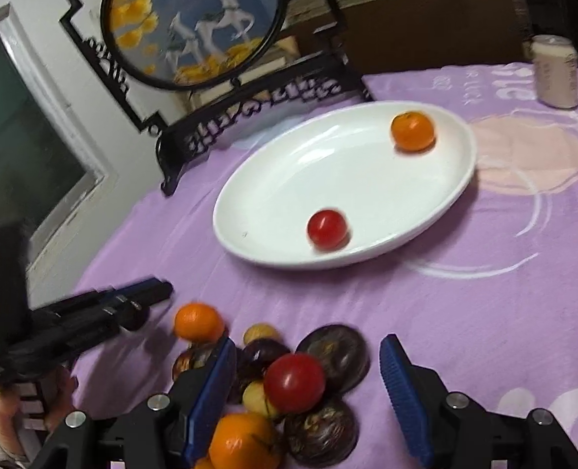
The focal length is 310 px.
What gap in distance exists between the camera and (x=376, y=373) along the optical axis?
0.520ft

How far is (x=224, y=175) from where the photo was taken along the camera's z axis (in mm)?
466

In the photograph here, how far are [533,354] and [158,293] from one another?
0.870 ft

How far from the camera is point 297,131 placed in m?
0.380

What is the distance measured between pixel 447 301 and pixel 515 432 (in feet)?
0.395

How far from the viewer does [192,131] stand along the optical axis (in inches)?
20.92

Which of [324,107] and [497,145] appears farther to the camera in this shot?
[324,107]

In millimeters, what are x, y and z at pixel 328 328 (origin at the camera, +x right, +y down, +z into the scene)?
(23, 55, 173)

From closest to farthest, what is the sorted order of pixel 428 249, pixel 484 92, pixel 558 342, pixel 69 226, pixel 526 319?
1. pixel 558 342
2. pixel 526 319
3. pixel 428 249
4. pixel 484 92
5. pixel 69 226

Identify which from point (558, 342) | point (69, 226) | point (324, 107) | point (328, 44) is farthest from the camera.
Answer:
point (69, 226)

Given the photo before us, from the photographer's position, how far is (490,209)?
0.201 metres

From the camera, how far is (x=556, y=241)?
0.500 feet

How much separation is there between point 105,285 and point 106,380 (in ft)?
0.602

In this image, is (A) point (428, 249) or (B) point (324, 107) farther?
(B) point (324, 107)

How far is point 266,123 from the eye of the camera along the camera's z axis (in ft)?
1.755

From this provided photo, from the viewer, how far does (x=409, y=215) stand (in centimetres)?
22.6

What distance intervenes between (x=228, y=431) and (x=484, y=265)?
0.185 meters

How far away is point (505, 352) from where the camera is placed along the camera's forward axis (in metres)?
0.128

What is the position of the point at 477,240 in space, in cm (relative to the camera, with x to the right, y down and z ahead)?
(13.3, 0.2, 18.9)

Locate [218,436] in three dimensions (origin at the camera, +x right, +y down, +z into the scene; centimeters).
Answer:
(-3.9, 10.4, 13.3)

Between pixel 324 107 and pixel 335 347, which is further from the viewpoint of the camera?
pixel 324 107

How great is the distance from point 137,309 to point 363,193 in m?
0.216

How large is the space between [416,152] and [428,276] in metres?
0.151
